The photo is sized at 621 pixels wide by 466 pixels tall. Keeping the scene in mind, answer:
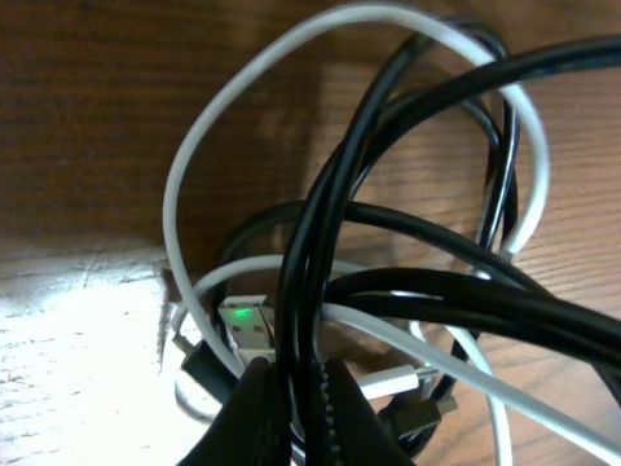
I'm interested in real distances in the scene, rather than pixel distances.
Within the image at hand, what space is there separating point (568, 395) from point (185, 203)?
0.251 metres

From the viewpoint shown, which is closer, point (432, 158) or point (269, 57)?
point (269, 57)

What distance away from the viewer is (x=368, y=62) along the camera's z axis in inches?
4.23

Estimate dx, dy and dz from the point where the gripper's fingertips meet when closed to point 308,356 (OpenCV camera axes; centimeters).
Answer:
(0.3, -0.6, 0.1)

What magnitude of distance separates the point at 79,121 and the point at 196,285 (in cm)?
4.8

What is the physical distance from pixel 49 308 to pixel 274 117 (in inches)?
2.77

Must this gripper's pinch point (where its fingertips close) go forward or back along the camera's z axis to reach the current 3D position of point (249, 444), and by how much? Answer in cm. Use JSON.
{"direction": "back", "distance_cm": 3.6}

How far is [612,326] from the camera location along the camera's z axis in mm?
75

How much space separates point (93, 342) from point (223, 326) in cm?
3.3

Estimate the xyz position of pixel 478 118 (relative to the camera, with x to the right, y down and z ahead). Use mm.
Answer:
(51, -35, 129)

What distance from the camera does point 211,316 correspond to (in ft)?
0.377

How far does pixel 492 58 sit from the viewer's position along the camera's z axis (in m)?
0.111

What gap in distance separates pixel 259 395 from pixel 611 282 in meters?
0.211

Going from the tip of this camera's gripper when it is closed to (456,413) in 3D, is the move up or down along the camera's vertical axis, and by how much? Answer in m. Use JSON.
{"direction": "down", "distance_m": 0.050}

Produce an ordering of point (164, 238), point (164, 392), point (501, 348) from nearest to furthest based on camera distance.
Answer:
point (164, 238), point (164, 392), point (501, 348)

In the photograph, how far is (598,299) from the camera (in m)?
0.214

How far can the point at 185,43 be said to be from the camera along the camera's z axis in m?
0.087

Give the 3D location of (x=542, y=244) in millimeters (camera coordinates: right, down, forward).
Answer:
(94, 5, 173)

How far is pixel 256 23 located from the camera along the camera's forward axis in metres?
0.092

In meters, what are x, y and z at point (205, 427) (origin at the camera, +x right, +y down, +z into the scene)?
(-0.034, 0.062, 0.133)

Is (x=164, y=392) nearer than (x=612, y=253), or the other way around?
(x=164, y=392)

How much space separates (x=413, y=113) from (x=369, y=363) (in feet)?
0.300

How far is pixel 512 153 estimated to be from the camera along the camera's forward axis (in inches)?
5.32

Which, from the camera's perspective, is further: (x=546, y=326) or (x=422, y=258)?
(x=422, y=258)

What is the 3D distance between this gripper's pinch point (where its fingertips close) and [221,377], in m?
0.030

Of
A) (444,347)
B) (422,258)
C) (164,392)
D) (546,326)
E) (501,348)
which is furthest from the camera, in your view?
(501,348)

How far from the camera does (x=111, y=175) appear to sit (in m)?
0.091
